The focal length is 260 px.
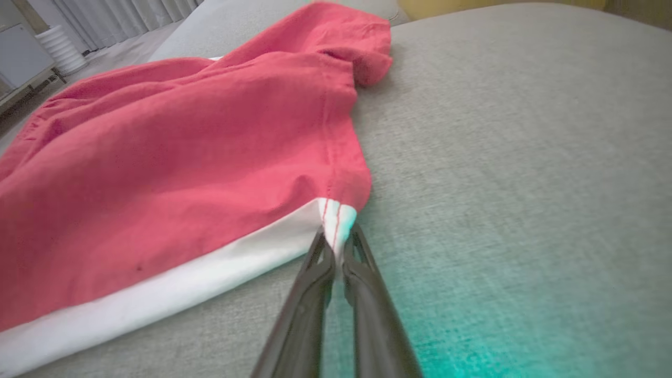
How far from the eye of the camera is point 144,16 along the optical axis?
2.66 m

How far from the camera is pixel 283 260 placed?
0.10 m

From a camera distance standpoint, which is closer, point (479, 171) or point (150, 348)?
point (150, 348)

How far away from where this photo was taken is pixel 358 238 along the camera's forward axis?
0.09 m

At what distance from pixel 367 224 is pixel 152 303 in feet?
0.30

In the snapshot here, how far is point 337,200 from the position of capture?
98 millimetres

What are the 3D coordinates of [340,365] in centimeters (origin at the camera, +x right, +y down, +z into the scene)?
(0.1, 5.1, 8.4)

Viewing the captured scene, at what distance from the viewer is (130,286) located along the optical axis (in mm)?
105

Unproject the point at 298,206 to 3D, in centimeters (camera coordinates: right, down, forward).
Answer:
(-1.5, -0.2, 10.4)

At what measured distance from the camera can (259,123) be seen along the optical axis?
133 mm

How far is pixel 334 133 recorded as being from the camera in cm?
14.0

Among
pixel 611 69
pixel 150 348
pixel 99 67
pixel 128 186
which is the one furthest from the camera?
pixel 99 67

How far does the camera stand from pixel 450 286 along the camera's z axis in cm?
9.2

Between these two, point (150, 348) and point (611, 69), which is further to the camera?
point (611, 69)

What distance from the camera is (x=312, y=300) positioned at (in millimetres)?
69

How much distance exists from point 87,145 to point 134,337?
0.08 meters

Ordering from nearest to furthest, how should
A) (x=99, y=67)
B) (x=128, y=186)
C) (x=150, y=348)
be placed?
(x=150, y=348) → (x=128, y=186) → (x=99, y=67)

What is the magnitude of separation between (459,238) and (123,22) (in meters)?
4.02

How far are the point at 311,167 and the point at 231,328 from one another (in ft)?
0.24

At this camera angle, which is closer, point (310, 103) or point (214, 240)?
point (214, 240)

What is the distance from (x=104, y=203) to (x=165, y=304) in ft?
0.19

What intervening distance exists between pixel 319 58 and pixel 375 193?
0.09 meters

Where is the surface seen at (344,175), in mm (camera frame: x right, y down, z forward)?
(3, -14, 104)
